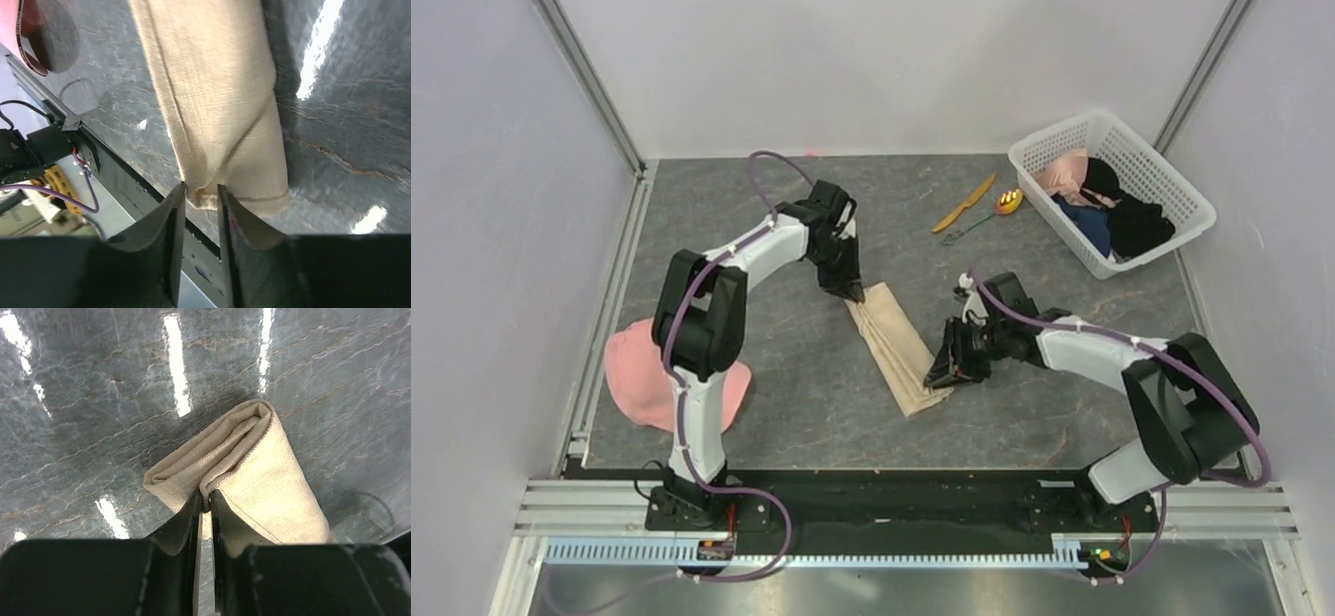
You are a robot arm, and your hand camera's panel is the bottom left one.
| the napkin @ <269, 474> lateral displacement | right: 43 millimeters |
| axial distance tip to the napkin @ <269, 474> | 23 millimeters |
